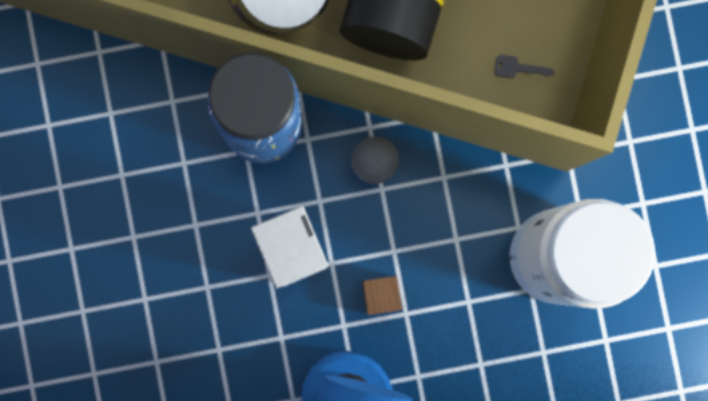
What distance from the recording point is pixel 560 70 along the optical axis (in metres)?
0.791

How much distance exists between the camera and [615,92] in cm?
67.6

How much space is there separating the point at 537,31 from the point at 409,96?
17.7cm

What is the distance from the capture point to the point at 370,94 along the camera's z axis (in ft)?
2.328

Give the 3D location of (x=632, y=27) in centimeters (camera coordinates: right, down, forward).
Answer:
(20.8, -12.9, 68.6)

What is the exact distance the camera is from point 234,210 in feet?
2.532

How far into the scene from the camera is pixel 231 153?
2.546ft

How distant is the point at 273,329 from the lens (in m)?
0.764

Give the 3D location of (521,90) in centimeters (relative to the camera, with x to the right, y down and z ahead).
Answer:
(14.5, -9.5, 78.8)

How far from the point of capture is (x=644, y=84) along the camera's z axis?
0.796m

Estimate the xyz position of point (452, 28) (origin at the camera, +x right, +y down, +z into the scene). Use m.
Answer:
(0.085, -0.149, 0.790)

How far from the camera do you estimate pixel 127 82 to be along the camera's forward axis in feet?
2.551

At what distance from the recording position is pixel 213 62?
765mm
